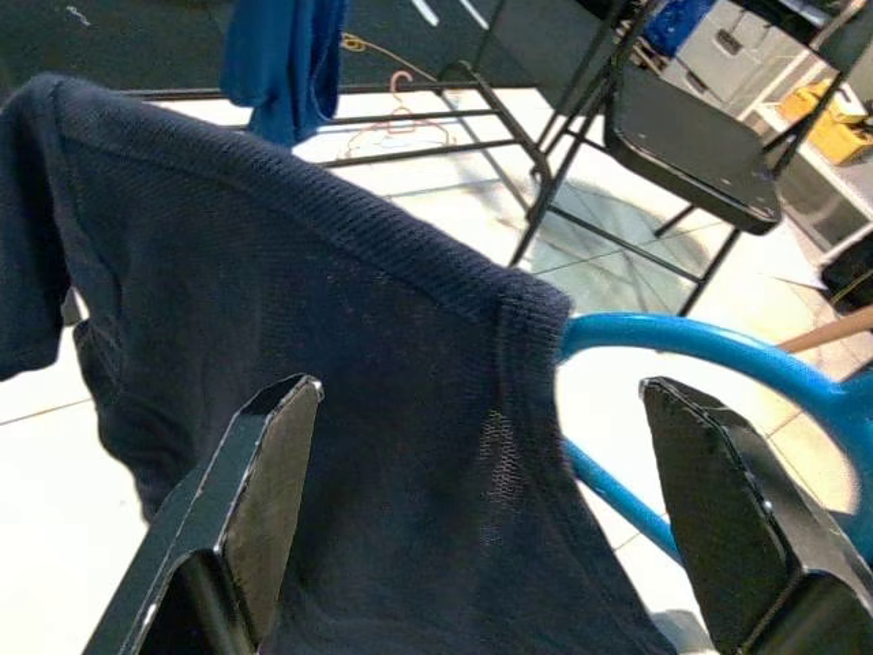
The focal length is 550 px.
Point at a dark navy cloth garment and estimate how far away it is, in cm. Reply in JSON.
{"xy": [283, 41], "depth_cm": 74.0}
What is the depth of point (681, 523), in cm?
9.0
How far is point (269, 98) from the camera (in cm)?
78.0
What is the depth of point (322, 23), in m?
0.746
